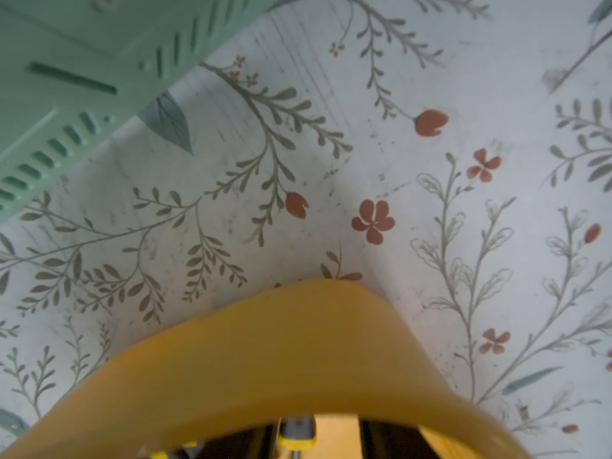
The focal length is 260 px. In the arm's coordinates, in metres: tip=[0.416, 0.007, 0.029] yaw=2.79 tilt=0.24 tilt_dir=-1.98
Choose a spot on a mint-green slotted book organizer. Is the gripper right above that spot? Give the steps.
Mint-green slotted book organizer: at (67, 64)
Going straight down, the gripper lands at: (320, 333)
Gap right in the image ≈ -0.059 m
Gap up in the image ≈ 0.090 m
Image right, in the arm's axes = (cos(yaw), sin(yaw)) = (cos(2.79), sin(2.79)) = (-0.939, 0.344)
Image up, in the arm's axes = (-sin(yaw), cos(yaw)) = (-0.344, -0.939)
Move = gap right · image right + gap up · image up = -0.059 · (-0.939, 0.344) + 0.090 · (-0.344, -0.939) = (0.024, -0.105) m
Goal = tip + move = (0.416, 0.007) + (0.024, -0.105) = (0.440, -0.098) m
Distance to move = √(0.024² + (-0.105)²) = 0.108 m
Lined up (within 0.02 m)? 0.108 ≥ 0.02, so no
